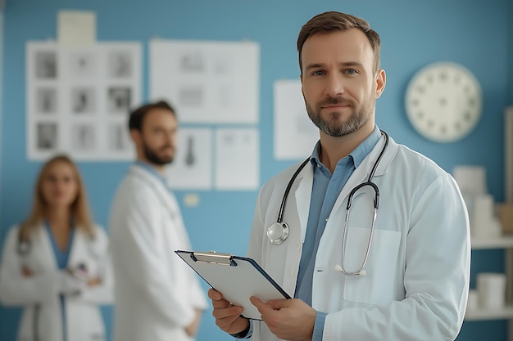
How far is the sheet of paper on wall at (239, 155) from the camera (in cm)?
414.1
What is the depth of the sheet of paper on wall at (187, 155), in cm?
412.1
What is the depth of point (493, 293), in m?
4.043
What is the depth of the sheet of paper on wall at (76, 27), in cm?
401.6
